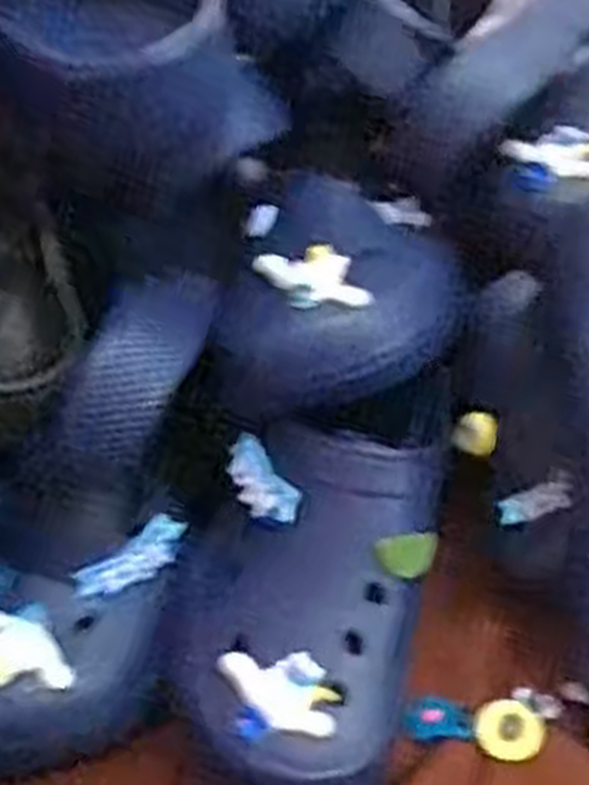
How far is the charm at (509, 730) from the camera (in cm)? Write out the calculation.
Edges: (472, 729), (547, 729)
True size ≈ 3.6 cm
Apparent size = 547 - 472 = 75 px
Focal length ≈ 1140 px
Distance from the camera = focal length * true size / apparent size = 1140 * 3.6 / 75 = 54.7 cm
